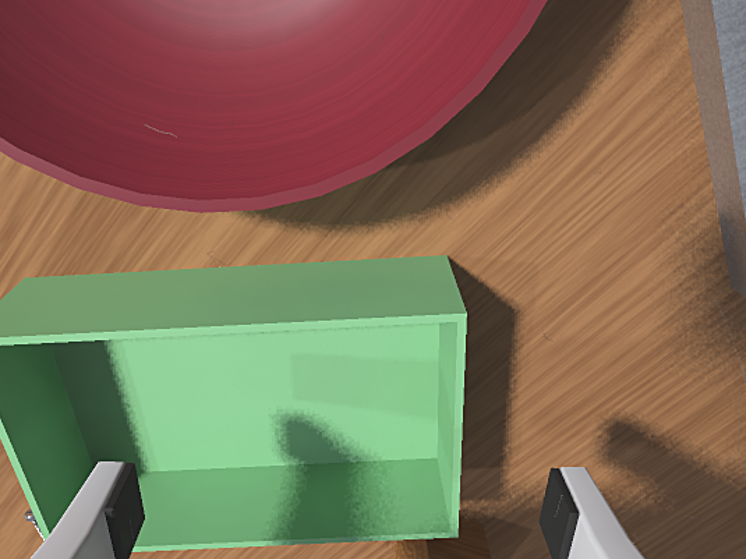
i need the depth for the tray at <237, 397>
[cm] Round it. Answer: around 22 centimeters
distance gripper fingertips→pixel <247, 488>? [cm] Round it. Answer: around 8 centimeters
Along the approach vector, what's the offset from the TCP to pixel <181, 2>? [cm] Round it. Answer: around 6 centimeters
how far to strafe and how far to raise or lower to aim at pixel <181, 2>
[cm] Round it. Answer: 4 centimeters left, 11 centimeters up
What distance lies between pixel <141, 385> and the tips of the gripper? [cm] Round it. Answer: around 9 centimeters
